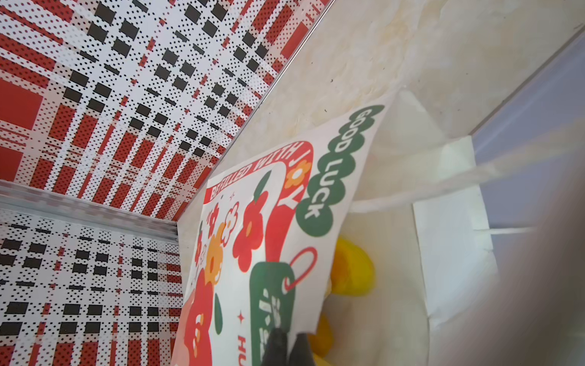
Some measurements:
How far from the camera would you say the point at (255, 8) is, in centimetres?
48.4cm
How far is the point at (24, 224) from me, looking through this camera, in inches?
18.3in
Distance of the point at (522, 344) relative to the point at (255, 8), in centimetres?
55.5cm
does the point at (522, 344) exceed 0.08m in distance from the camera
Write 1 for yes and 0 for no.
1
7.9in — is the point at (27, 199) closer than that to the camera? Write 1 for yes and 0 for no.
0
